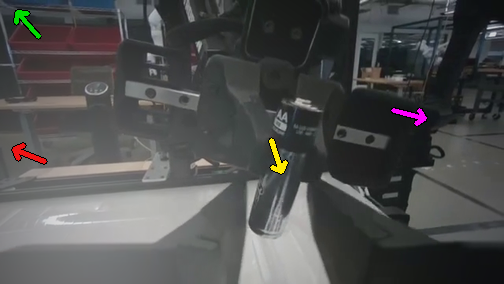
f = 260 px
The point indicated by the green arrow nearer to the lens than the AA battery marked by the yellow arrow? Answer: nope
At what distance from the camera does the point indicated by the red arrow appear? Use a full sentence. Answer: The camera is separated from the point indicated by the red arrow by 2.76 meters.
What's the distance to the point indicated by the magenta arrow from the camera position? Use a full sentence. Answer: The camera sees the point indicated by the magenta arrow at a depth of 0.65 meters.
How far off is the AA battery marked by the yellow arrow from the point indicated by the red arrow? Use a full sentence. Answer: A string stretched from the point indicated by the red arrow to the AA battery marked by the yellow arrow would measure 3.74 meters.
